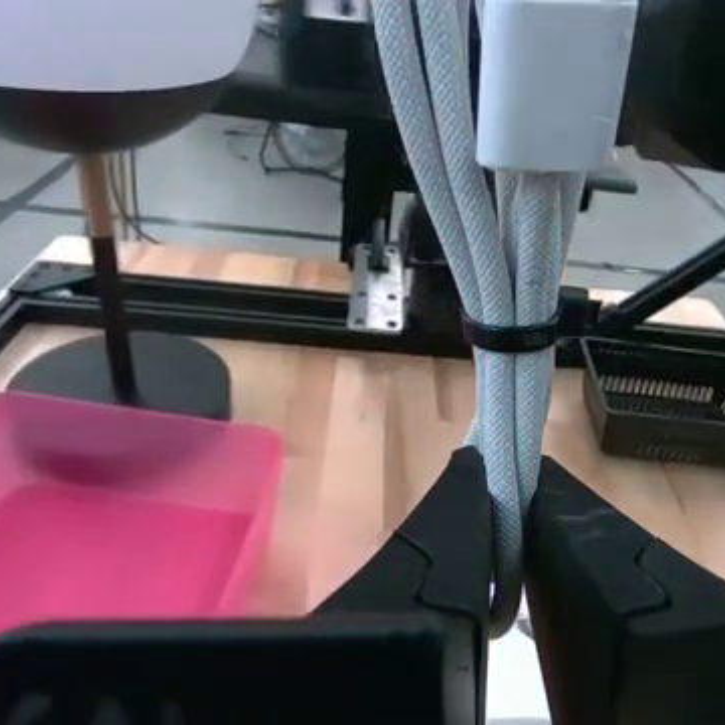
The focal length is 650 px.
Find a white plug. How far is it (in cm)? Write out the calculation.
Location: (556, 75)
Endpoints: (479, 85), (624, 87)
Size in the image = sqrt((624 - 479)^2 + (87 - 85)^2) = 145 px
Actual size: about 1.8 cm
Distance from the camera = focal length * actual size / size in the image = 650 * 1.8 / 145 = 8.1 cm
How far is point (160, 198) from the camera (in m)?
2.920
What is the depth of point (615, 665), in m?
0.058
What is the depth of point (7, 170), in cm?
300.7
